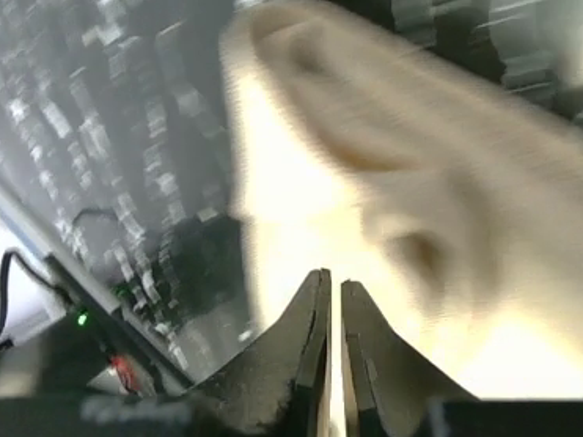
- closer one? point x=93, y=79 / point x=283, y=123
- Point x=283, y=123 sits closer.
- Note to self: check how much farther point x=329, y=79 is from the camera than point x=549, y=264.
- By about 1.1 inches.
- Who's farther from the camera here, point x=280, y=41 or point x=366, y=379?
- The farther one is point x=280, y=41.
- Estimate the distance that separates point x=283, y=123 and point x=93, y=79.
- Straight line: 7.3 inches.
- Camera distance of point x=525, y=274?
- I'd estimate 4.4 inches.
